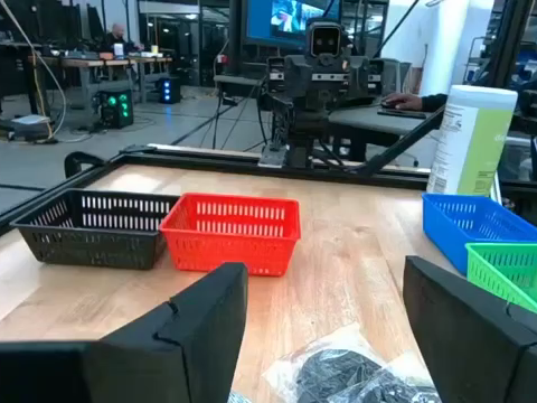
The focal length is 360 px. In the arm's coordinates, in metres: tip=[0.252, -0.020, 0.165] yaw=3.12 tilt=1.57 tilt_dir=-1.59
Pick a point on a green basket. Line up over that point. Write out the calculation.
Green basket: at (527, 273)
Where the gripper would land: below the image
Gap right in the image: about 0.281 m
Gap up in the image: about 0.275 m
Image right, in the arm's axes = (cos(yaw), sin(yaw)) = (cos(3.12), sin(3.12)) = (-1.000, 0.022)
Image up, in the arm's axes = (-sin(yaw), cos(yaw)) = (-0.022, -1.000)
Move = gap right * image right + gap up * image up = 0.281 * (-1.000, 0.022) + 0.275 * (-0.022, -1.000) = (-0.287, -0.269) m
Goal = tip + move = (0.252, -0.020) + (-0.287, -0.269) = (-0.035, -0.289) m
Length of the move = sqrt((-0.287)^2 + (-0.269)^2) = 0.393 m
Lined up before moving (within 0.02 m)? 0.393 >= 0.02, so no
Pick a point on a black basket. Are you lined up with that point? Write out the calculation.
Black basket: at (82, 230)
Where the gripper would land: below the image
Gap right in the image: about -0.224 m
Gap up in the image: about 0.253 m
Image right, in the arm's axes = (cos(yaw), sin(yaw)) = (cos(3.12), sin(3.12)) = (-1.000, 0.022)
Image up, in the arm's axes = (-sin(yaw), cos(yaw)) = (-0.022, -1.000)
Move = gap right * image right + gap up * image up = -0.224 * (-1.000, 0.022) + 0.253 * (-0.022, -1.000) = (0.218, -0.258) m
Goal = tip + move = (0.252, -0.020) + (0.218, -0.258) = (0.470, -0.278) m
Length of the move = sqrt(0.218^2 + (-0.258)^2) = 0.338 m
Lined up (within 0.02 m)? 0.338 >= 0.02, so no
